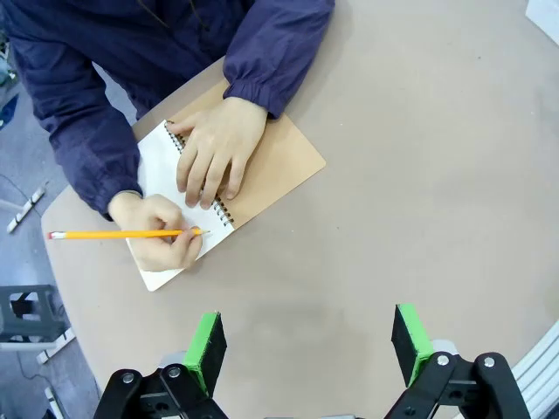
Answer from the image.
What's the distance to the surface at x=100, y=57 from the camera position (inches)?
15.9 in.

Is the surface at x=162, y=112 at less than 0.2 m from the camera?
Nope.

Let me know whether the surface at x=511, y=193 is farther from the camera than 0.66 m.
Nope.

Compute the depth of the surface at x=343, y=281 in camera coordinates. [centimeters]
34.3 cm.

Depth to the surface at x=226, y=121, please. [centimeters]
36.9 cm.

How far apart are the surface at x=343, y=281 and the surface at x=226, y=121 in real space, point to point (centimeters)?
23.3 cm.

